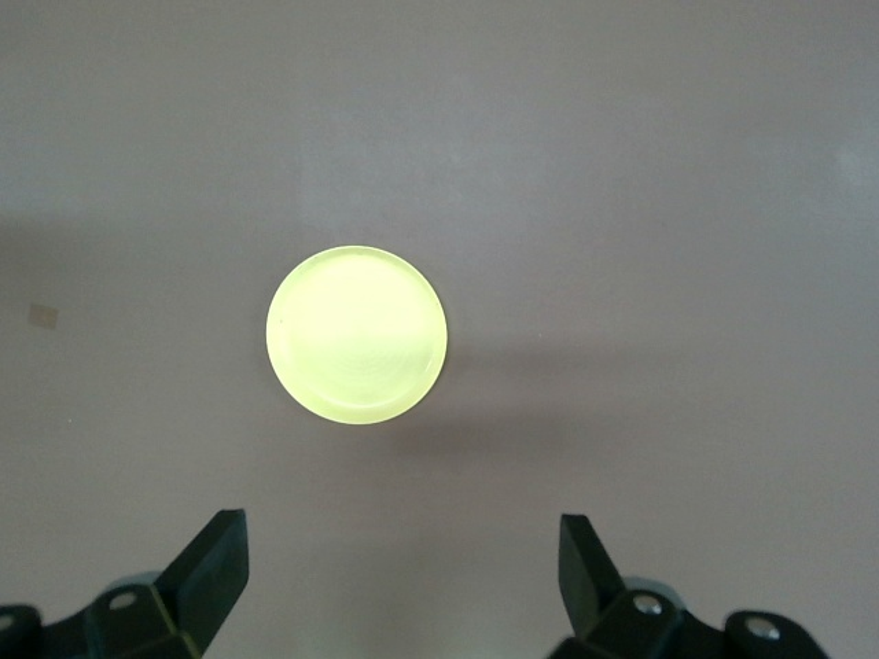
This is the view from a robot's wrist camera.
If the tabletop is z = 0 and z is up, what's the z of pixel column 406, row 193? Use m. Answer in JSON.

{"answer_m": 0.000}

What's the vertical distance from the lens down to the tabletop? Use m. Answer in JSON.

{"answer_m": 0.558}

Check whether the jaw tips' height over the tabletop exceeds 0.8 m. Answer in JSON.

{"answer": false}

